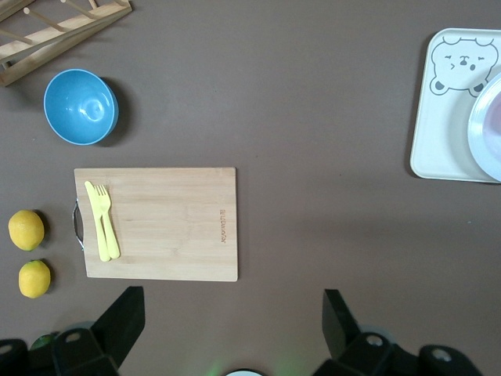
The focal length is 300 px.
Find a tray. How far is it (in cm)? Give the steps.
Position in the image: (446, 118)
Opposite edges: (454, 180), (456, 28)
Size in the image = sqrt((456 - 454)^2 + (180 - 28)^2) = 152 px
Physical size: about 27.3 cm
Distance = focal length * physical size / size in the image = 300 * 27.3 / 152 = 53.9 cm
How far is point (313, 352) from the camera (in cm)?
66.4
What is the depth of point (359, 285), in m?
0.630
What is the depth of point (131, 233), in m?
0.630
